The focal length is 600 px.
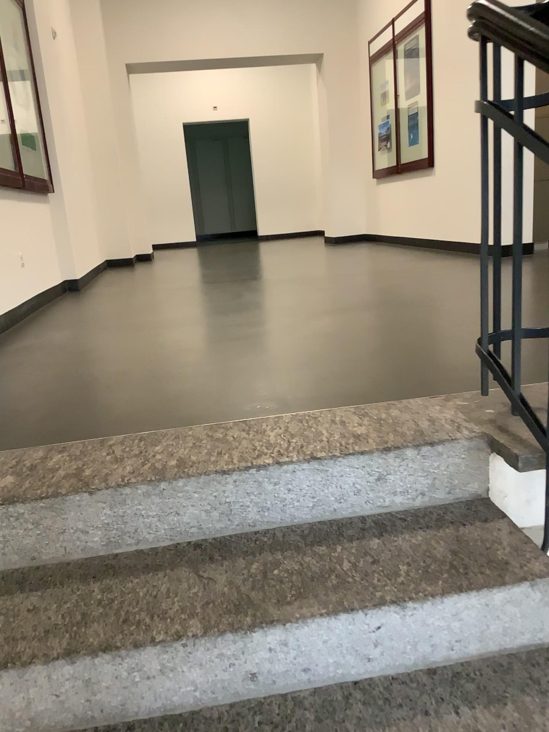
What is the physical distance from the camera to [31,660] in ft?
3.43

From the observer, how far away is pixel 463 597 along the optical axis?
3.72 feet

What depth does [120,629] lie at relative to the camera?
1080 mm

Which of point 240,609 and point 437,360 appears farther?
point 437,360

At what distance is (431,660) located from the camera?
116 centimetres

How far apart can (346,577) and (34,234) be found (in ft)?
11.8

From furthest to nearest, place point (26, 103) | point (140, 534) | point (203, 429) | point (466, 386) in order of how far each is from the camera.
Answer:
point (26, 103) → point (466, 386) → point (203, 429) → point (140, 534)

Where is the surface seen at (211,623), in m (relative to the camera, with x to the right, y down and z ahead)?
(-0.11, 0.48, 1.09)

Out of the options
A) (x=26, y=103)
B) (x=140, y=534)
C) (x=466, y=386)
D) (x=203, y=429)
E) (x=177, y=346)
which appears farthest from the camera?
(x=26, y=103)

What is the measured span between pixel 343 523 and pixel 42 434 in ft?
2.77

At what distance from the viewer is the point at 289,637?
1105 millimetres

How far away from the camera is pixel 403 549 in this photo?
4.12 ft

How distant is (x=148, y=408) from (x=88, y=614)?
2.40ft

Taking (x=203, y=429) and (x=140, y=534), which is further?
(x=203, y=429)

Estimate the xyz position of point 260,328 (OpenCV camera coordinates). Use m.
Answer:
(-0.06, -0.14, 2.85)

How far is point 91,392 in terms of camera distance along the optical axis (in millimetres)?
2008

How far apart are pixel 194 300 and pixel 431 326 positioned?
1.77 metres

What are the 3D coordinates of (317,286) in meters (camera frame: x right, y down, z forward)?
(0.30, -0.48, 4.06)

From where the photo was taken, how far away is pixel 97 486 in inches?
51.9

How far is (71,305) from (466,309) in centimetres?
265

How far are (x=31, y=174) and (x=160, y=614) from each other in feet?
11.8

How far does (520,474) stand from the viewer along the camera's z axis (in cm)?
139
